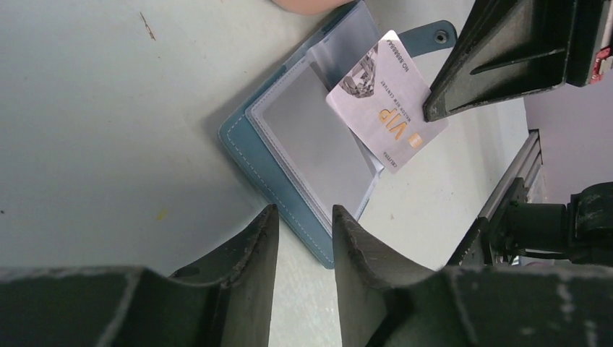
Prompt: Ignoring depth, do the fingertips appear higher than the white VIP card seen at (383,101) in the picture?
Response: no

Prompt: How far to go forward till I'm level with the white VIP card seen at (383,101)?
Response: 7.4 centimeters

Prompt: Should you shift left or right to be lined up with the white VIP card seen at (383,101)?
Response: right

